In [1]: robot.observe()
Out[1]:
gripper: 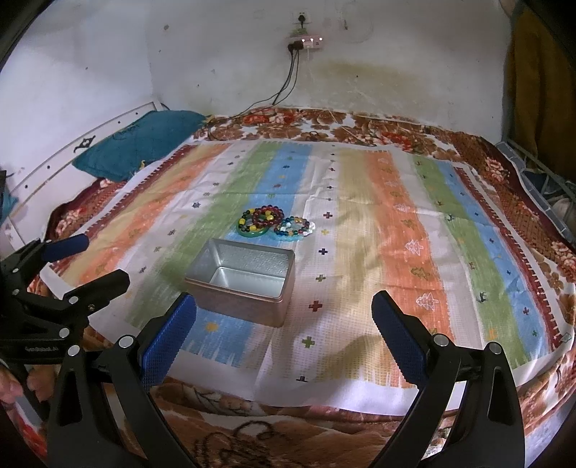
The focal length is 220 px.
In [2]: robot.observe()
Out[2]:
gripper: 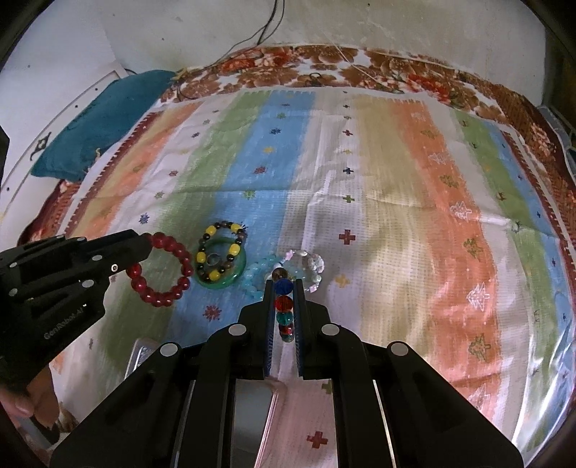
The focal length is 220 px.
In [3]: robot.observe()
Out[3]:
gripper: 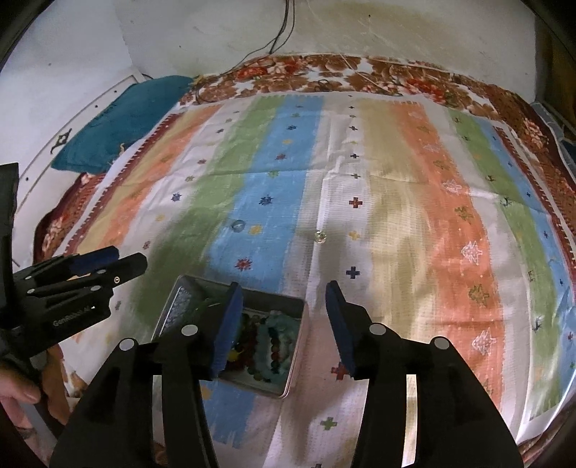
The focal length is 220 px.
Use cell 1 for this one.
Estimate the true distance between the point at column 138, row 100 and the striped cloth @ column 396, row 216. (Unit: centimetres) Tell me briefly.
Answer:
approx 144.3 centimetres
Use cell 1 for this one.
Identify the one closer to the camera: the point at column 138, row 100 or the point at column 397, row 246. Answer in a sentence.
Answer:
The nearer one is the point at column 397, row 246.
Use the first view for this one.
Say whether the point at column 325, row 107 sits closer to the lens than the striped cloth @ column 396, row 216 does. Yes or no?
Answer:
no
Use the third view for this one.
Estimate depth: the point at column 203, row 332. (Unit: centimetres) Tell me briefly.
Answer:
Approximately 7.5 centimetres.
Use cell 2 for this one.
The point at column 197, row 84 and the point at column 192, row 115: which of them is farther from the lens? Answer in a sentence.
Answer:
The point at column 197, row 84 sits farther back.
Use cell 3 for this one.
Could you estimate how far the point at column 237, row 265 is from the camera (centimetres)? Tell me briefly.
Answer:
28.6 centimetres.
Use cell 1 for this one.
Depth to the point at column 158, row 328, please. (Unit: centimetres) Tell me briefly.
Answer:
Close to 7.4 centimetres.
